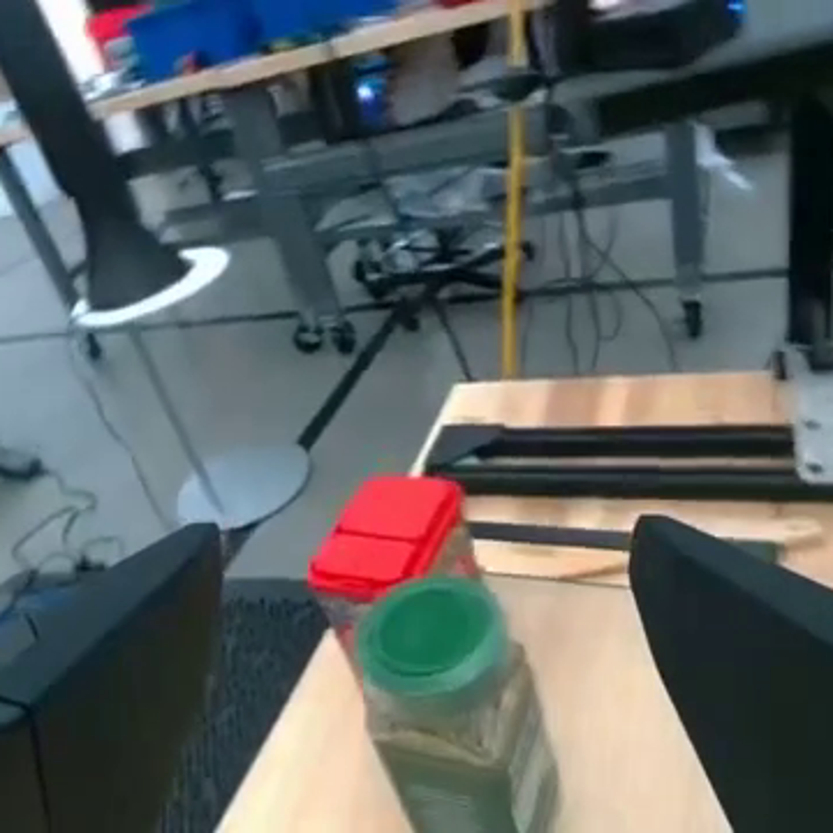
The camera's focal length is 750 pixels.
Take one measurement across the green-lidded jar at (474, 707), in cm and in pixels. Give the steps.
Physical span: about 5.2 cm
Endpoints: (373, 735), (535, 691)
Span in the image = sqrt((535 - 373)^2 + (735 - 691)^2) = 168 px
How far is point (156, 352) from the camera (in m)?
3.248
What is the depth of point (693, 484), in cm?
57.7
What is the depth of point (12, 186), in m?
3.106
